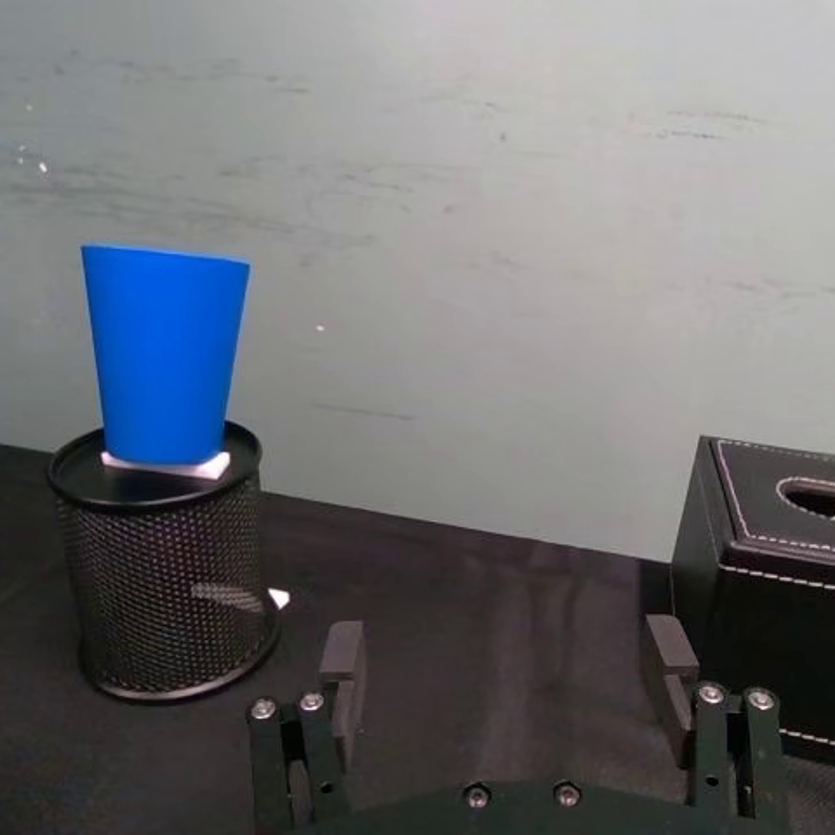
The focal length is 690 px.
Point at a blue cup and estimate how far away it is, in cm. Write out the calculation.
Location: (166, 308)
Edge pixels: (147, 462), (166, 250)
Apparent size = √((166 − 147)² + (462 − 250)²) = 213 px
True size ≈ 8.1 cm
Depth = focal length × true size / apparent size = 690 × 8.1 / 213 = 26.2 cm
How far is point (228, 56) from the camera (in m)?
0.666
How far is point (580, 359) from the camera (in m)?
0.701
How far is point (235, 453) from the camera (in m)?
0.296
